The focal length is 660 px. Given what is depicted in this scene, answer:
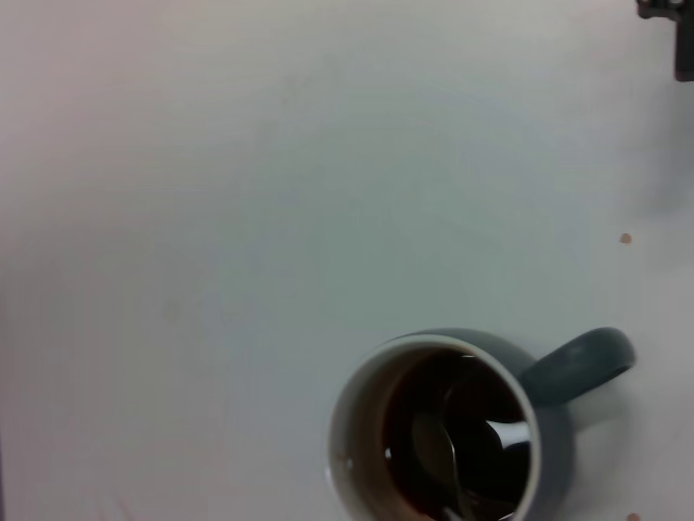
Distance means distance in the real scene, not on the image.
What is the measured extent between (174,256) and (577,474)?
24.9 cm

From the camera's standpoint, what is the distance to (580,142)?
1.045 feet

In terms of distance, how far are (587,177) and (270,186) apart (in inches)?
6.72

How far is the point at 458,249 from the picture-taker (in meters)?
0.333

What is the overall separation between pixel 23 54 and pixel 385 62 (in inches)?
10.99

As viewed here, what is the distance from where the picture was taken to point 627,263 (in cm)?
30.1

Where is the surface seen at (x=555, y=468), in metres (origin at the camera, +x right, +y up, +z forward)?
(0.094, -0.089, 0.290)

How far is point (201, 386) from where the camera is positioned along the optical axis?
375 mm

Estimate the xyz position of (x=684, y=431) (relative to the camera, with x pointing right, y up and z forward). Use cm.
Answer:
(14.5, -7.1, 28.0)

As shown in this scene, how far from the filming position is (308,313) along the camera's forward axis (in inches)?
14.09

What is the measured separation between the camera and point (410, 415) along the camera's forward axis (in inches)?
11.88

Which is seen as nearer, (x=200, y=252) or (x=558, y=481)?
(x=558, y=481)

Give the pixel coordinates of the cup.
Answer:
[552, 434]

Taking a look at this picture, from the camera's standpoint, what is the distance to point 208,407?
0.370 m

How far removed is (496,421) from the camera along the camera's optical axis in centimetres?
29.7

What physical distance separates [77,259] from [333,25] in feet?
0.711

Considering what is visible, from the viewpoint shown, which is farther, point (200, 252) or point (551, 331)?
point (200, 252)

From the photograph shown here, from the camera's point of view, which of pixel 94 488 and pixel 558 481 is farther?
pixel 94 488
